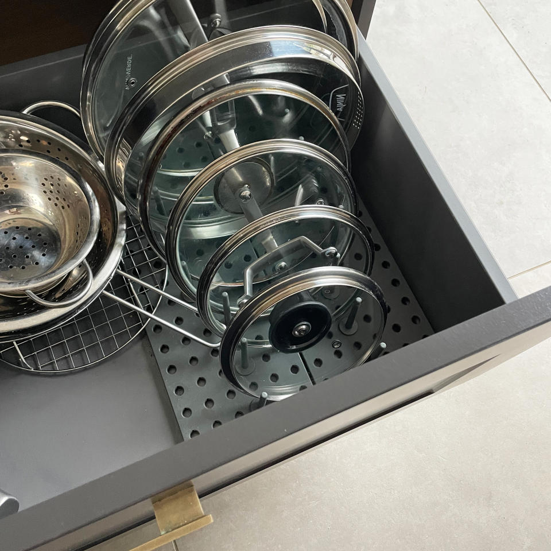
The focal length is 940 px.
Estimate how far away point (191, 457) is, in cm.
85.0
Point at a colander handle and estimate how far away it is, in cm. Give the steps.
Pixel: (68, 300)
Endpoints: (38, 303), (93, 280)
Span in pixels = √((93 − 38)² + (303 − 280)²) = 60 px
True span ≈ 6.7 cm
Depth = focal length × true span / span in pixels = 940 × 6.7 / 60 = 105.0 cm
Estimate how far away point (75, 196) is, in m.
1.162
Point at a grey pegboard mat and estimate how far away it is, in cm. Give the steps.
Pixel: (229, 403)
Endpoints: (165, 384), (413, 297)
Span in pixels = √((413 − 165)² + (384 − 297)²) = 263 px
True span ≈ 32.8 cm
Depth = focal length × true span / span in pixels = 940 × 32.8 / 263 = 117.2 cm
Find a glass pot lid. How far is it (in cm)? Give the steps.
Pixel: (233, 68)
Endpoints: (109, 135), (346, 52)
Span in pixels = √((346 − 109)² + (135 − 52)²) = 251 px
True span ≈ 25.6 cm
Depth = focal length × true span / span in pixels = 940 × 25.6 / 251 = 95.9 cm
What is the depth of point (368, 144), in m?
1.166
